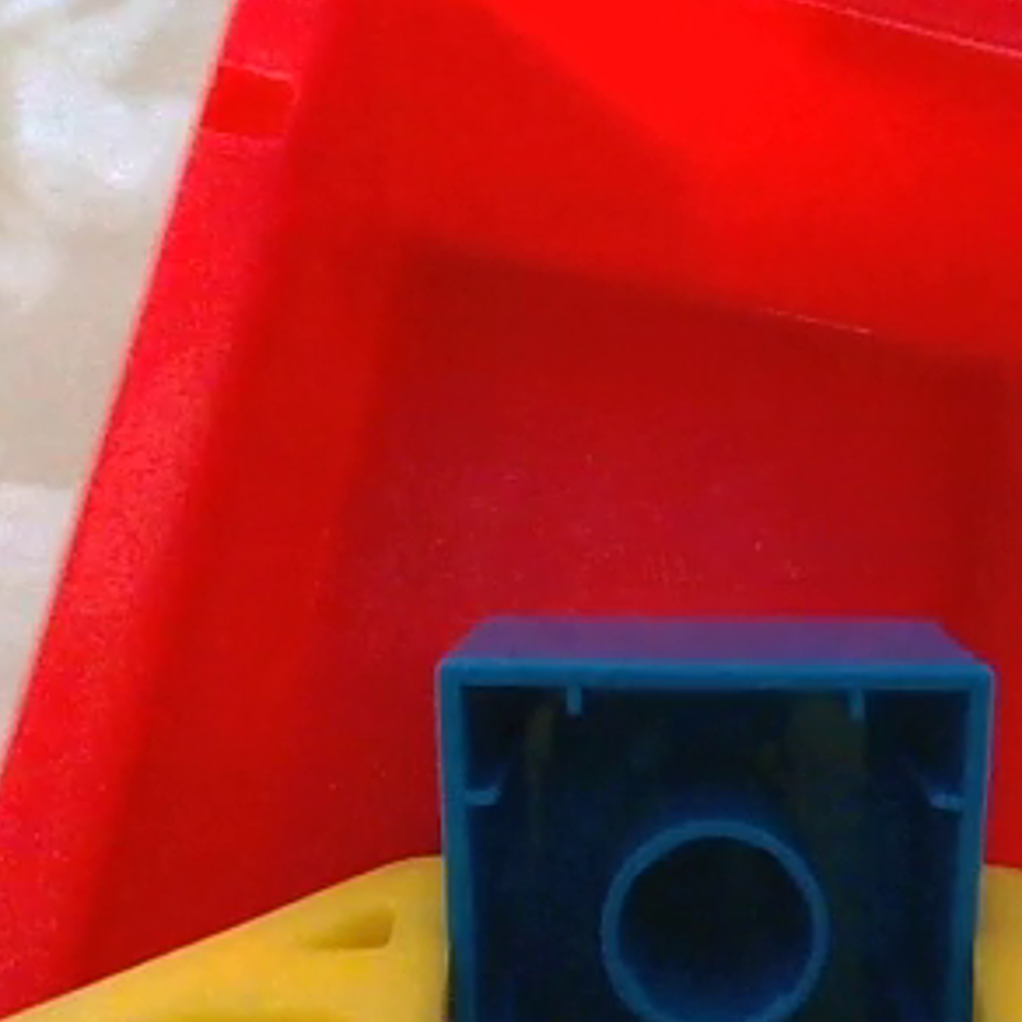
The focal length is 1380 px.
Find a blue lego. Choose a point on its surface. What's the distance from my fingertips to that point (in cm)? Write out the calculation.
Where the fingertips would meet: at (709, 941), depth ≈ 9.4 cm
Blue lego: at (715, 820), depth ≈ 7.6 cm
Ahead = object depth − fingertip depth = 7.6 − 9.4 = -1.8 cm
Right of the fingertips ≈ 0.0 cm
Down from the fingertips ≈ -1.3 cm
Straight-line distance = √(ahead² + right² + down²) = √((-1.8)² + 0.0² + (-1.3)²) = 2.2 cm
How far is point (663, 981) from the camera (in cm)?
7.8
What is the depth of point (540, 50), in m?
0.152
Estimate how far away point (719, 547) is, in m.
0.203
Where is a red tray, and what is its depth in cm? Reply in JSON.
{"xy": [638, 253], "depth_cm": 19.8}
